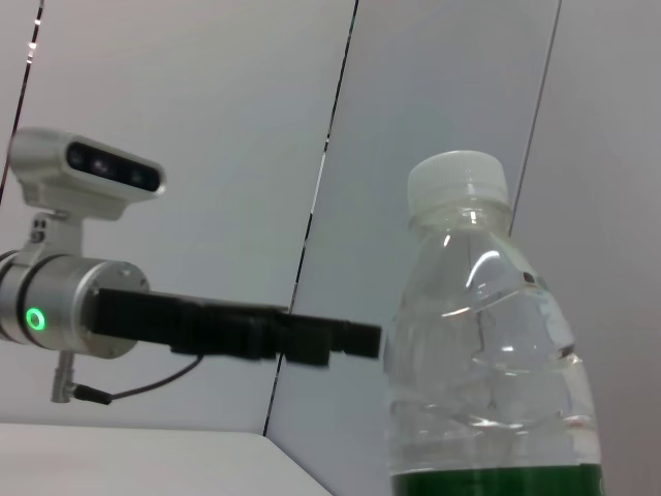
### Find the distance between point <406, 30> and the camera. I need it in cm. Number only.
83.0

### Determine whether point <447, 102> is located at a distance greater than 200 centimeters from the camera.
No

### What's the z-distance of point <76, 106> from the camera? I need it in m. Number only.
0.769

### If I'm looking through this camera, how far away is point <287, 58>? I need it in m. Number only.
0.898

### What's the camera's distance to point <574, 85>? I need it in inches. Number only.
22.3

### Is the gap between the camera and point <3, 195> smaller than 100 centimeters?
Yes

